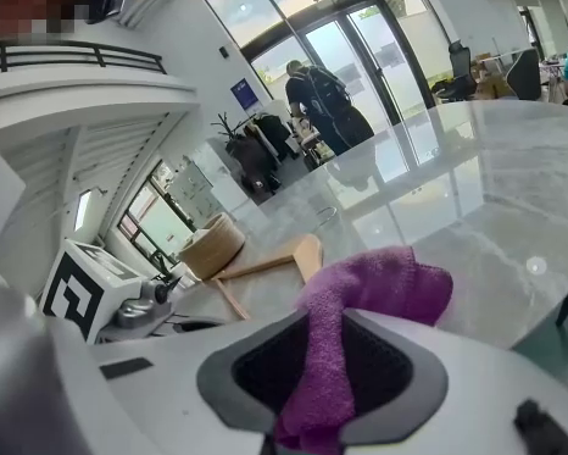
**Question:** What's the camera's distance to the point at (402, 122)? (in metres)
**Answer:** It's 0.5 meters away.

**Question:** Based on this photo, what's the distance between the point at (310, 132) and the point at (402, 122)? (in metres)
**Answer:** Around 2.3 meters.

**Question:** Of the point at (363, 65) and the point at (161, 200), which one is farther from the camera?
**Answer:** It's the point at (161, 200).

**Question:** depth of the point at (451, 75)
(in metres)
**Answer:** About 1.9 meters from the camera.

